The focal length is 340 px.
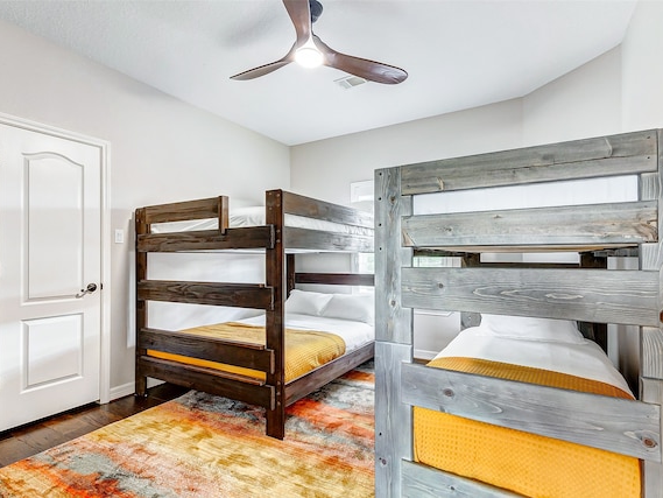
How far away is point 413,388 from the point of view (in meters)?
1.26

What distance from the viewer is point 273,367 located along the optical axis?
7.51ft

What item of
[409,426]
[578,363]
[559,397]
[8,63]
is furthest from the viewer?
[8,63]

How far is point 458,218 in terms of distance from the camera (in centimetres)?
118

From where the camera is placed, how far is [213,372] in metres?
2.57

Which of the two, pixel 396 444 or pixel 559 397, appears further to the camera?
pixel 396 444

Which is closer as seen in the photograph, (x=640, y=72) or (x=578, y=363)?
(x=578, y=363)

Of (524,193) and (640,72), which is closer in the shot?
(524,193)

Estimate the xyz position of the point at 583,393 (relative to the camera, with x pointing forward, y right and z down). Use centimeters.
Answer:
(99, 75, 43)

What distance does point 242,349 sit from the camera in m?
2.40

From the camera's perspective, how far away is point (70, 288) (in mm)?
2747

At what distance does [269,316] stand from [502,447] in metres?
1.57

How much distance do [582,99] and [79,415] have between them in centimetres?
469

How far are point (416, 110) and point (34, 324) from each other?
389 cm

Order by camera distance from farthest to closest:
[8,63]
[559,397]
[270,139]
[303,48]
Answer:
1. [270,139]
2. [8,63]
3. [303,48]
4. [559,397]

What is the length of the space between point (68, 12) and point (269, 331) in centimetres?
249

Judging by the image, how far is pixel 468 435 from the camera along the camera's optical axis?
1.21 metres

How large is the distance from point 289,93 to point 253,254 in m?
1.94

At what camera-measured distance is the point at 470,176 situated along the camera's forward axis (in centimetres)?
117

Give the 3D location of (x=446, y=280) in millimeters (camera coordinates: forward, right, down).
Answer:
(1188, 405, 110)

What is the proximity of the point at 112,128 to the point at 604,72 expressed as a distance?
4.04 meters

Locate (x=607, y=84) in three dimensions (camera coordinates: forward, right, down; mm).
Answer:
(2579, 2135, -1270)

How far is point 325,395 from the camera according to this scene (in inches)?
117
